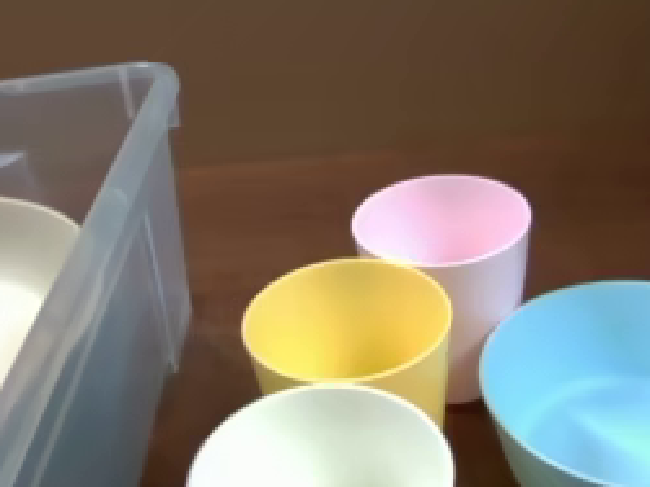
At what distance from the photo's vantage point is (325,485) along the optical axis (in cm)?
28.4

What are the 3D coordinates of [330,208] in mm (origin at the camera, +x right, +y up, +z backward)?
(3, 24, -556)

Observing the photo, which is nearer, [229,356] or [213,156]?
[229,356]

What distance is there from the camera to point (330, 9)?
0.57m

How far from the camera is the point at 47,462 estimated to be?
0.23m

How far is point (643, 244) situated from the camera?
0.47m

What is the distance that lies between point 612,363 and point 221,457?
19.5 cm

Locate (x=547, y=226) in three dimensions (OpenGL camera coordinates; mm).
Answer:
(132, 11, -502)

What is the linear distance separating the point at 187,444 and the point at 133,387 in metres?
0.05

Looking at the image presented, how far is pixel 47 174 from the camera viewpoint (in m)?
0.46

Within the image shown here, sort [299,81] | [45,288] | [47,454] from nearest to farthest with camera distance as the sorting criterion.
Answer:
1. [47,454]
2. [45,288]
3. [299,81]

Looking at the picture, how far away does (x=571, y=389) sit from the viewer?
371 millimetres

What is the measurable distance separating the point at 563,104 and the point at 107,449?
430mm

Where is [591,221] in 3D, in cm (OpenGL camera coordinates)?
(15.7, 1.4, -49.8)

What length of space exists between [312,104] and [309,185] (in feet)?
0.21

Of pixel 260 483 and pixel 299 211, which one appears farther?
pixel 299 211

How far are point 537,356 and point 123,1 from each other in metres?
0.38

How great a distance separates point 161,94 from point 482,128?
0.30 m

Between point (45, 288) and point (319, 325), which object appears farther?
point (45, 288)

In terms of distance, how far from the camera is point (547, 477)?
11.47 inches

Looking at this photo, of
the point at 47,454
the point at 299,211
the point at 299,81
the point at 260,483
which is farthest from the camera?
the point at 299,81

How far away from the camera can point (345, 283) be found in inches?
13.24

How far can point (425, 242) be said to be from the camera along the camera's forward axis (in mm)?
388
